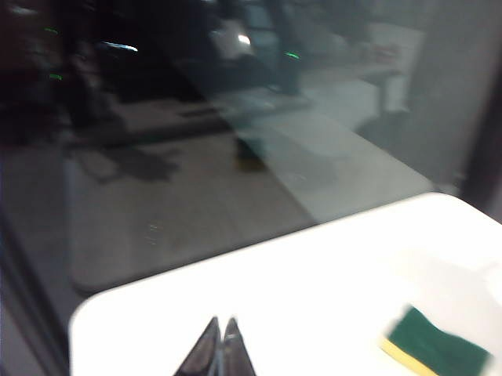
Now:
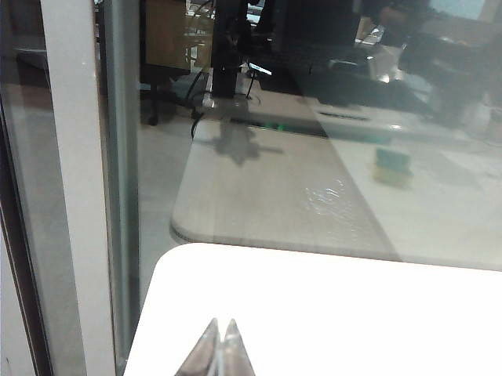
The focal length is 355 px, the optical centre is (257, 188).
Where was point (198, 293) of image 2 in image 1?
[109, 337]
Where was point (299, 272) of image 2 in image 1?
[188, 286]
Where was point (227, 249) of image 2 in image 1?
[125, 289]
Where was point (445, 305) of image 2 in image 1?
[296, 268]
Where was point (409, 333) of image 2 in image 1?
[272, 301]
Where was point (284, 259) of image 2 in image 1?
[174, 278]
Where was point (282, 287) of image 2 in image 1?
[176, 303]
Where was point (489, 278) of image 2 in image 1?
[326, 232]
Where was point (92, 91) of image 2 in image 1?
out of view
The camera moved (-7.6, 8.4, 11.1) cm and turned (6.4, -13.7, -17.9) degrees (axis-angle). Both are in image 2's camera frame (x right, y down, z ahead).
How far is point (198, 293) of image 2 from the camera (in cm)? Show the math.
Same point in image 1: (109, 337)
Lens distortion: small
With the camera's turn undone = (109, 337) rotated by (-6.4, 13.7, 17.9) degrees = (154, 332)
Shift in x = 154 − 198 = -44 px
Pixels from centre = 154 − 257 = -103 px
Depth = (focal length × move right − pixels from centre × move ahead) / shift = (355 × (-7.6) − (-103) × 11.1) / (-44) = (-2698 − (-1143.3)) / (-44) = -1554.7 / (-44) = 35.3 cm
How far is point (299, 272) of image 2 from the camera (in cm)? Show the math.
Same point in image 1: (188, 286)
Lens distortion: small
With the camera's turn undone = (188, 286) rotated by (-6.4, 13.7, 17.9) degrees = (239, 313)
Shift in x = 239 − 299 = -60 px
Pixels from centre = 239 − 257 = -18 px
Depth = (focal length × move right − pixels from centre × move ahead) / shift = (355 × (-7.6) − (-18) × 11.1) / (-60) = (-2698 − (-199.8)) / (-60) = -2498.2 / (-60) = 41.6 cm
